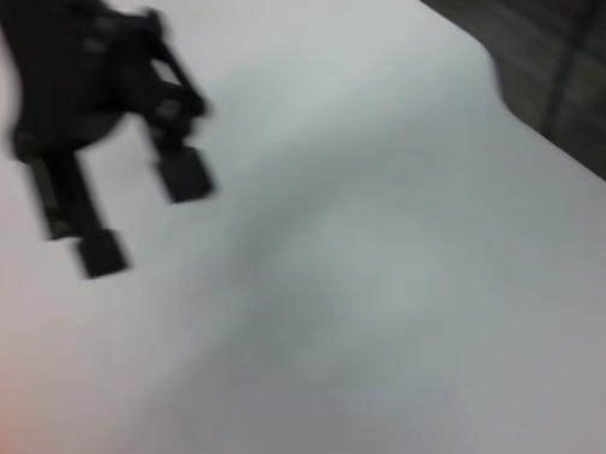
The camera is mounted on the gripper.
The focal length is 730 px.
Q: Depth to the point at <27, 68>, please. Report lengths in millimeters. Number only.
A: 276
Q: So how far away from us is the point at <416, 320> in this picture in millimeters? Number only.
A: 373
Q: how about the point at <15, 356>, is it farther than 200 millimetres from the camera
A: Yes.
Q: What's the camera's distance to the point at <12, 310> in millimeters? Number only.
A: 469
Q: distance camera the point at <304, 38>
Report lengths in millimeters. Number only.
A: 496
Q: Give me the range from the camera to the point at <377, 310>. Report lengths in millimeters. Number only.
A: 383
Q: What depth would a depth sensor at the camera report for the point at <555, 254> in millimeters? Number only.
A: 365
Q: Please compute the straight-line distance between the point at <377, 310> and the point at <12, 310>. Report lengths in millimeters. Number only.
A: 241
